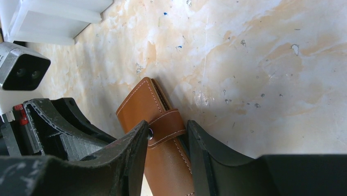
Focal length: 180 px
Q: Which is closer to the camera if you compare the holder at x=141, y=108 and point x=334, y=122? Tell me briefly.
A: The closer one is point x=334, y=122.
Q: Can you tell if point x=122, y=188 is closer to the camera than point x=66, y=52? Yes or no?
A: yes
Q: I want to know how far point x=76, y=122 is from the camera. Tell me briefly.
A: Roughly 20.0cm.
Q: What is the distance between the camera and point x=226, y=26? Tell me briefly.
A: The depth is 12.4cm.
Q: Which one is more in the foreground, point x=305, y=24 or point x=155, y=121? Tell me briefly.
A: It's point x=305, y=24.
